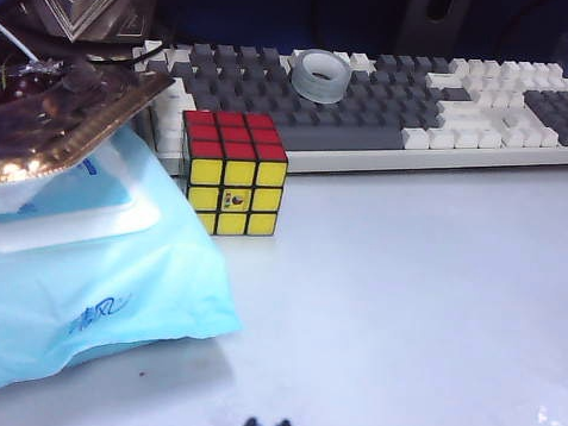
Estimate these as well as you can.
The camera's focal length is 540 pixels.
distance camera to the spot at x=235, y=345 = 275 mm
the spot at x=66, y=68 distance from lens = 331 mm
farther item, the spot at x=472, y=7 vs the spot at x=432, y=382 = the spot at x=472, y=7
the spot at x=272, y=264 z distance from camera = 326 mm
relative depth the spot at x=206, y=20 wrt the spot at x=214, y=380 = 299 mm
the spot at x=235, y=345 distance from the spot at x=472, y=7 = 475 mm
